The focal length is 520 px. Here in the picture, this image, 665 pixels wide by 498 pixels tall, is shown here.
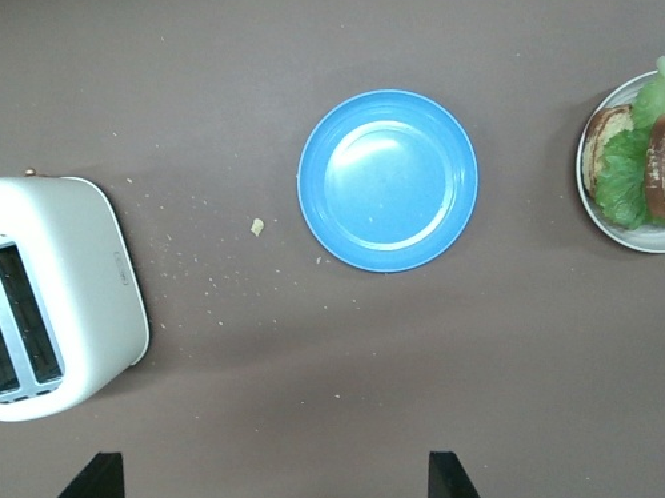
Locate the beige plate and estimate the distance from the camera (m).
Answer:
(644, 239), 0.596 m

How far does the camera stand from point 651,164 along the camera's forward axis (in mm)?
499

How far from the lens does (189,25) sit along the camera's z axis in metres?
0.579

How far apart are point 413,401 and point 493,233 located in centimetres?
22.2

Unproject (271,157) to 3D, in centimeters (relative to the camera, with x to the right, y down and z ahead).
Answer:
(-7.1, -10.4, 59.5)

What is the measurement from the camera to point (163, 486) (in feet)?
2.080

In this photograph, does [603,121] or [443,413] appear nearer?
[603,121]

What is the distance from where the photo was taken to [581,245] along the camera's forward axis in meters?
0.611

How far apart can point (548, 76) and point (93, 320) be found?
21.49 inches

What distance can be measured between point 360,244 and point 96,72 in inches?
14.13

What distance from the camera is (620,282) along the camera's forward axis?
615 mm

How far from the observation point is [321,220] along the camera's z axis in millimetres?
589

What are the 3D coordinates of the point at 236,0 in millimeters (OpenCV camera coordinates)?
(-107, -276, 577)

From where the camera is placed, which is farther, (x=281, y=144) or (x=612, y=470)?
(x=612, y=470)

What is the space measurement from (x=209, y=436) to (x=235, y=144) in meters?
0.357

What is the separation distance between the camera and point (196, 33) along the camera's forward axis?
0.580 meters

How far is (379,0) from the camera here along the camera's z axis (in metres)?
0.580
